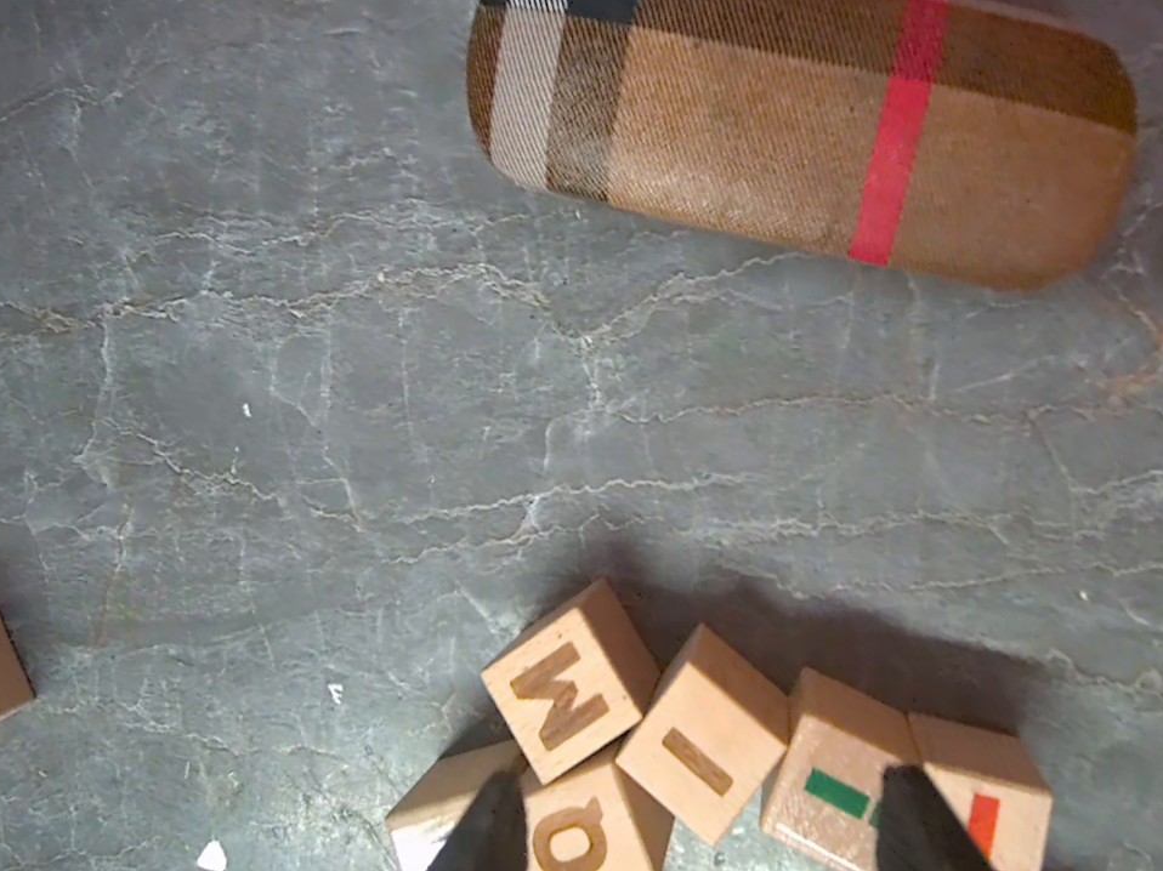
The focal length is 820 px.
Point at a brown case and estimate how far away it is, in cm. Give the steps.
Pixel: (777, 101)
Edges: (470, 42), (1129, 170)
Size in the image = √((1129 - 470)² + (170 - 42)²) = 671 px
Actual size ≈ 15.8 cm
Distance = focal length × actual size / size in the image = 820 × 15.8 / 671 = 19.3 cm
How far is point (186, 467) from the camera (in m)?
0.244
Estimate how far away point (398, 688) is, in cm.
23.5
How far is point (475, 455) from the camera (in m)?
0.233
